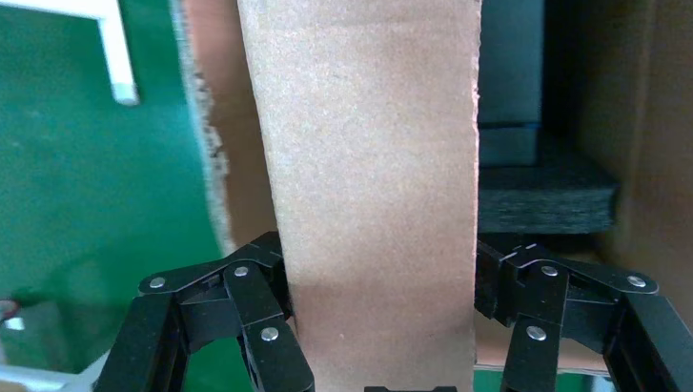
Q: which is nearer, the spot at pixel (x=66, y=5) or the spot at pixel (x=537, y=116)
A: The spot at pixel (x=537, y=116)
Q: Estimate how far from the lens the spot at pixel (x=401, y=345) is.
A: 12.4 cm
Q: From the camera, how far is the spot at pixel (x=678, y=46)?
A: 25.6 cm
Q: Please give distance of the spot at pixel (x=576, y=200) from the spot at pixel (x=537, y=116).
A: 12.0 cm
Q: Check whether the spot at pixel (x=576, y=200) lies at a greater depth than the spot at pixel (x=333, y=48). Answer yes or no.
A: Yes
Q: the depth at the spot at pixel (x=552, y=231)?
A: 36.8 cm
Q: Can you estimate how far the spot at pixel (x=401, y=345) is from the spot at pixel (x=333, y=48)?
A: 8.6 cm
